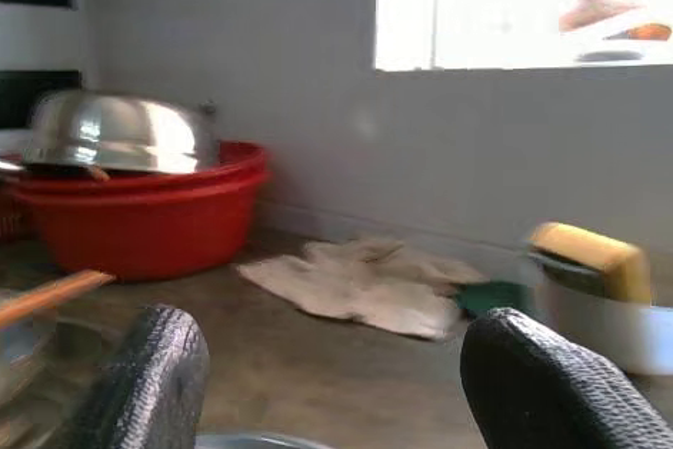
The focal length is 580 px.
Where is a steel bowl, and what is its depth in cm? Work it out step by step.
Location: (120, 135)
Edge pixels: (33, 132), (209, 132)
Size in pixels = 209 - 33 = 176 px
True size: about 17.6 cm
Depth = focal length * true size / size in pixels = 580 * 17.6 / 176 = 58.0 cm
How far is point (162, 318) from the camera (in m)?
0.091
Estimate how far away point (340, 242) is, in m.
0.671
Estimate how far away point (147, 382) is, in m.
0.073
